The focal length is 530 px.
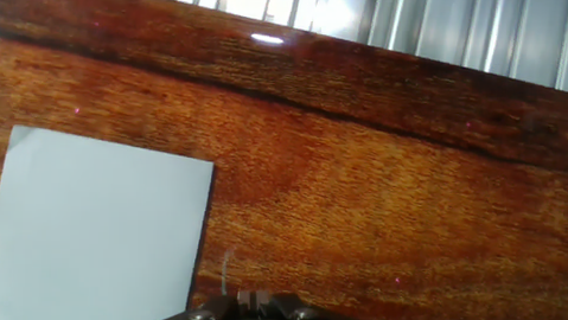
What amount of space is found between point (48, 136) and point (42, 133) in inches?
0.50

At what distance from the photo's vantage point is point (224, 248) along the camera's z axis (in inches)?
16.82

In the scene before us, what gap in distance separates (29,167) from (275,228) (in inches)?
7.54

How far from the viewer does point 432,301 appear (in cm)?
43.4

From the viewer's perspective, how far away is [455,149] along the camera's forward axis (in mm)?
440

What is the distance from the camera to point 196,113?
1.415 feet

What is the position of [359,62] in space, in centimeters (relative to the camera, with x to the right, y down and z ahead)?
(6.2, -8.0, 43.9)

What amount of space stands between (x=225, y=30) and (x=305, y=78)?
76 mm

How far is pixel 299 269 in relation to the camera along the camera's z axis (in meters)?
0.430

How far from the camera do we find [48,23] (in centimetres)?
42.7

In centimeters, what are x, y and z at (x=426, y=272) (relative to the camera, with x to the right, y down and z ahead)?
(11.3, 8.9, 43.5)

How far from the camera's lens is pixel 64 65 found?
0.427 metres

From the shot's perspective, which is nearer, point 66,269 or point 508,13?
point 66,269

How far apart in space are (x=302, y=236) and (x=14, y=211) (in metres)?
0.222

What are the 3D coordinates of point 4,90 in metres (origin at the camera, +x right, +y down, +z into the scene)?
(-0.225, -0.056, 0.423)

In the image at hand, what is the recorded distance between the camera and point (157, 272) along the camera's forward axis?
424mm

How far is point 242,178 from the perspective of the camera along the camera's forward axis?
0.430 meters

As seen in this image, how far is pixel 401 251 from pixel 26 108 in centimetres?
32.2

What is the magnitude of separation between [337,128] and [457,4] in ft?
0.468
